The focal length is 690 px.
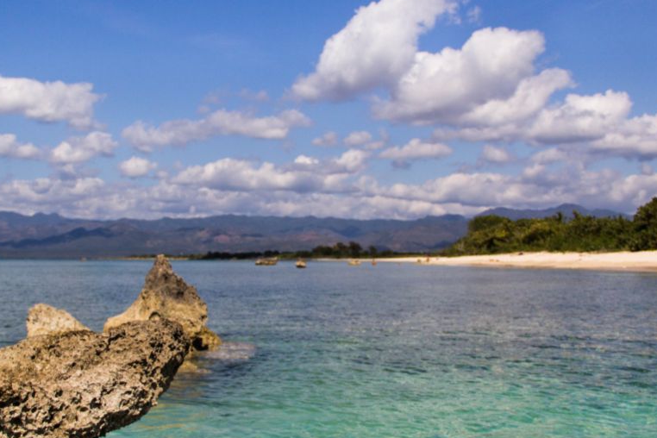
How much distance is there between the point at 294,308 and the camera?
4273 centimetres

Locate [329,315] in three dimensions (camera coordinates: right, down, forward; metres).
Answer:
(0.03, 5.33, 37.48)

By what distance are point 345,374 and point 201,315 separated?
7279 mm

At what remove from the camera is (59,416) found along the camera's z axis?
21.9ft

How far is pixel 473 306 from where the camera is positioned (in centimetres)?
4302

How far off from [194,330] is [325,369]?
5.68 metres

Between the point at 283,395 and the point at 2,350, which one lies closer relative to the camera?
the point at 2,350

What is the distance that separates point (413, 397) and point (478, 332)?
13834mm

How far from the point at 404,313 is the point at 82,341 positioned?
3210 cm

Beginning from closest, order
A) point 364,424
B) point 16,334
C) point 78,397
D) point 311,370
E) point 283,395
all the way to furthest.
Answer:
point 78,397 < point 364,424 < point 283,395 < point 311,370 < point 16,334

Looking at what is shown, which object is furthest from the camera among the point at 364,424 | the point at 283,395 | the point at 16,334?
the point at 16,334

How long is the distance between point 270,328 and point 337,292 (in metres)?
28.5

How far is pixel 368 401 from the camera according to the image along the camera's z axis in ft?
50.3

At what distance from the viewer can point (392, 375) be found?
18.7m

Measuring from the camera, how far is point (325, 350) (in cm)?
2383

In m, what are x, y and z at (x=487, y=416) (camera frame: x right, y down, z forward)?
(3.13, 3.94, 13.83)

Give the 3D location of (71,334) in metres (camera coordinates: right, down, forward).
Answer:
(-3.22, 1.46, 8.31)

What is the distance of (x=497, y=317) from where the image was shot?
116 ft

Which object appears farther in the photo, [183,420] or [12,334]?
[12,334]

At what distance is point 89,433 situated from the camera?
684cm

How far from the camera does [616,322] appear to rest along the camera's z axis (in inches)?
1267

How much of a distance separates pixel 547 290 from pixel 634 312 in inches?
760
